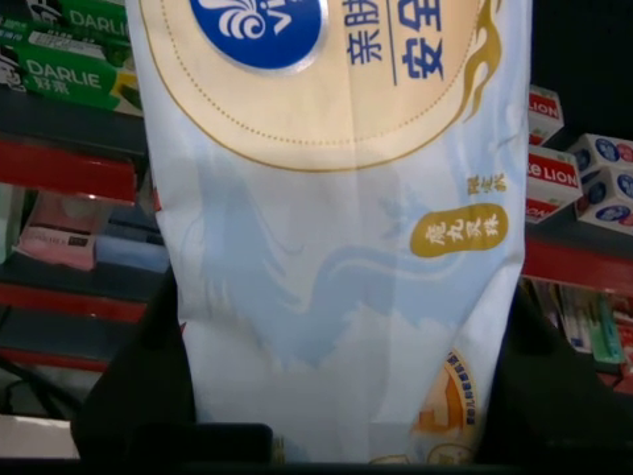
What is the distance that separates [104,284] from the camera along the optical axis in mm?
693

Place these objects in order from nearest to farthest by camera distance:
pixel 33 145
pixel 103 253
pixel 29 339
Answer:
pixel 33 145 → pixel 103 253 → pixel 29 339

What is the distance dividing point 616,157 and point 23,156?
1.642 feet

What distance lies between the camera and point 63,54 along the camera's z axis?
30.0cm

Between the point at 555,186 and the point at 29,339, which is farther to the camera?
the point at 29,339

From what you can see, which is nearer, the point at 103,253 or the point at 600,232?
the point at 600,232

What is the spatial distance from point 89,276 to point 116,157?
44.2 cm

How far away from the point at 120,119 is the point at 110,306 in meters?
0.46

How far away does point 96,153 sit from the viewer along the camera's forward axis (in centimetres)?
32.6

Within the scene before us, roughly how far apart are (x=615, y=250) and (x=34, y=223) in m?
0.78

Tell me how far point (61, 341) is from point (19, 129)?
875 mm

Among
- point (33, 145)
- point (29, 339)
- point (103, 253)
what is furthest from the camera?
point (29, 339)

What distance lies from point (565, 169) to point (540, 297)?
0.60m

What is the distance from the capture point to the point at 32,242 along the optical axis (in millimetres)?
667

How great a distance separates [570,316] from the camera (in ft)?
2.93

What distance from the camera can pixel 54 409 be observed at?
1011 millimetres

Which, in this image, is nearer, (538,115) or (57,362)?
(538,115)

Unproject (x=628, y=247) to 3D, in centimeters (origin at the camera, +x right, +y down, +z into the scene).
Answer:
(29.3, 0.9, 42.7)

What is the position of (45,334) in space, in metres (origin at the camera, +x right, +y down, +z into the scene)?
(-0.662, 0.237, 1.015)

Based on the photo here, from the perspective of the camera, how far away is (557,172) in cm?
36.3

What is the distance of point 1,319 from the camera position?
3.264 feet

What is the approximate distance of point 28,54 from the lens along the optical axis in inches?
11.82

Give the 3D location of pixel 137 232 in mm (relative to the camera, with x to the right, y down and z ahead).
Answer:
(-300, -7, 704)
